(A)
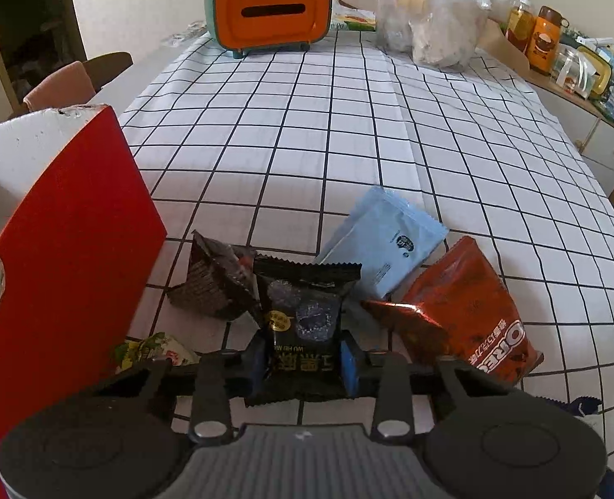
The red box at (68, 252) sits 0.111 metres from the camera.
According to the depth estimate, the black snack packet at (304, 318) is 0.133 metres from the camera.
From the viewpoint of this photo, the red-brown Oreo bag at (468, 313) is 0.135 metres away.
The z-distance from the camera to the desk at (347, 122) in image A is 0.306 metres.
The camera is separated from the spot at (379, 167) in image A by 0.261 metres.
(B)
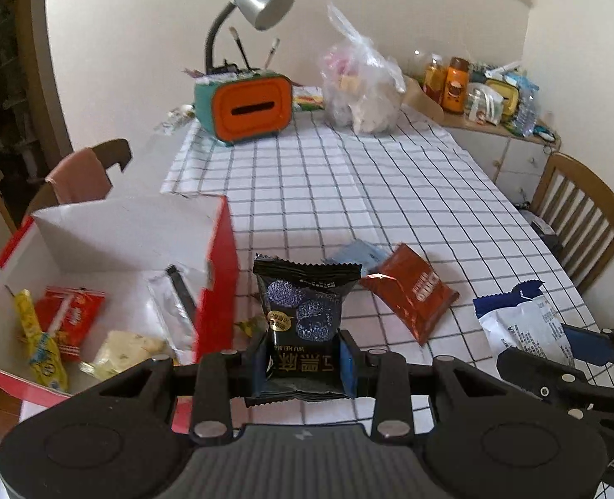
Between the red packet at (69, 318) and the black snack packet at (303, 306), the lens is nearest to the black snack packet.
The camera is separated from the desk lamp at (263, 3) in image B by 0.545 metres.
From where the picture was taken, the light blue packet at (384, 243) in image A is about 0.174 metres away.
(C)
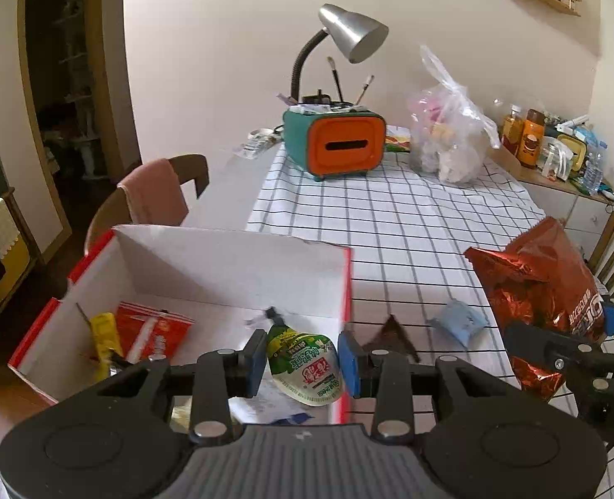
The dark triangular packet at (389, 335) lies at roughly 0.304 metres from the camera.
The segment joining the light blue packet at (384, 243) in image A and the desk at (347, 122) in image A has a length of 0.185 metres.
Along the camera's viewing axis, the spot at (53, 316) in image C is 0.218 metres out.
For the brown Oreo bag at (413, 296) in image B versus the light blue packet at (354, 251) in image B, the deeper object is the light blue packet.
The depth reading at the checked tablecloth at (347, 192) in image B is 0.512 metres.
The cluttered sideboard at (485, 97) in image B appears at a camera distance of 0.769 metres.
